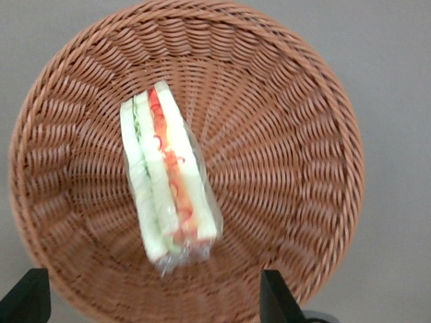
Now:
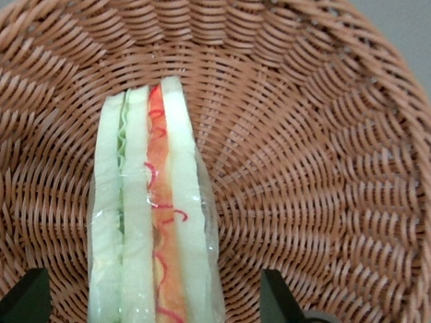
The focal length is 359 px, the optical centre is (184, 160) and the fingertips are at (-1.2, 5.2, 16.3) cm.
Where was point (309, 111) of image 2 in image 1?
[258, 84]
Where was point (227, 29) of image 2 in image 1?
[190, 42]
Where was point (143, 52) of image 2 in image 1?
[138, 69]
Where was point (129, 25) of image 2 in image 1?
[126, 54]
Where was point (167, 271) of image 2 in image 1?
[178, 190]
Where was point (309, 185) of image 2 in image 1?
[269, 135]
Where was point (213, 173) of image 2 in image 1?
[201, 139]
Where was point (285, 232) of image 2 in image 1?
[260, 170]
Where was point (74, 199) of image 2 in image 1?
[112, 177]
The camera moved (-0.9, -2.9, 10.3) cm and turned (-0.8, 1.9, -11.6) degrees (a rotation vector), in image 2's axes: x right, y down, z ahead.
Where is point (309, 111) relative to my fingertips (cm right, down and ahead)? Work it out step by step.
Same point in image 1: (258, 84)
Lens distortion: small
With the camera's turn undone = (258, 84) rotated by (0.8, -1.9, 11.6) degrees = (260, 95)
Disparity in x = 260 − 309 = -49 px
Pixels from centre = 260 − 184 = 76 px
Depth = (focal length × move right − pixels from centre × move ahead) / disparity = (359 × (-0.9) − 76 × 10.3) / (-49) = (-323.1 − 782.8) / (-49) = -1105.9 / (-49) = 22.6 cm
Right of the camera = (x − centre x) × depth / focal length = (309 − 184) × 22.6 / 359 = 7.9 cm
Down from the camera = (y − centre y) × depth / focal length = (111 − 160) × 22.6 / 359 = -3.1 cm
Offset = (right, down, depth) − fingertips = (7.9, -3.1, 22.6) − (-1.2, 5.2, 16.3) = (9.1, -8.3, 6.3) cm
If I closed now, would that point be between the fingertips? no
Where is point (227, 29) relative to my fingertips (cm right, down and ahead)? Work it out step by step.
Same point in image 1: (190, 42)
Lens distortion: small
With the camera's turn undone = (190, 42) rotated by (0.8, -1.9, 11.6) degrees = (202, 39)
Disparity in x = 202 − 227 = -25 px
Pixels from centre = 202 − 184 = 18 px
Depth = (focal length × move right − pixels from centre × move ahead) / disparity = (359 × (-0.9) − 18 × 10.3) / (-25) = (-323.1 − 185.4) / (-25) = -508.5 / (-25) = 20.3 cm
Right of the camera = (x − centre x) × depth / focal length = (227 − 184) × 20.3 / 359 = 2.4 cm
Down from the camera = (y − centre y) × depth / focal length = (29 − 160) × 20.3 / 359 = -7.4 cm
Offset = (right, down, depth) − fingertips = (2.4, -7.4, 20.3) − (-1.2, 5.2, 16.3) = (3.6, -12.6, 4.0) cm
If I closed now, would that point be between the fingertips? no
